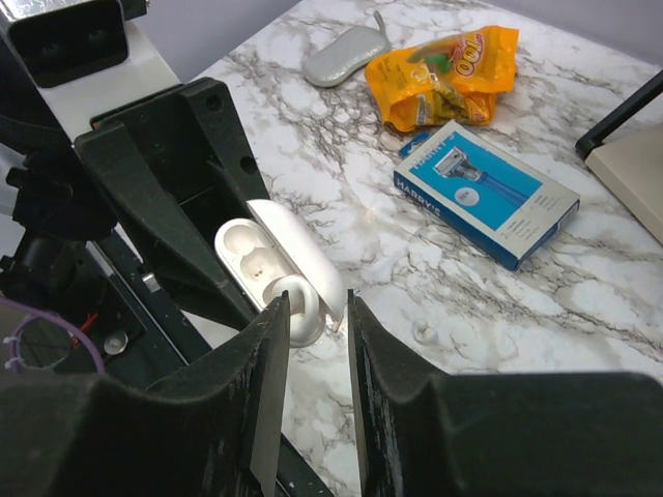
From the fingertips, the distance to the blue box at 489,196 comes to 39.4 cm.
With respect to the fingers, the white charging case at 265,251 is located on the left.
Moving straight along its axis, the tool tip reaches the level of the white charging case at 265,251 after 3.8 cm.
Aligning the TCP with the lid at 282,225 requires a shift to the left.
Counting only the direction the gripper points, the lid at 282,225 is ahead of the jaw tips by 3.9 cm.
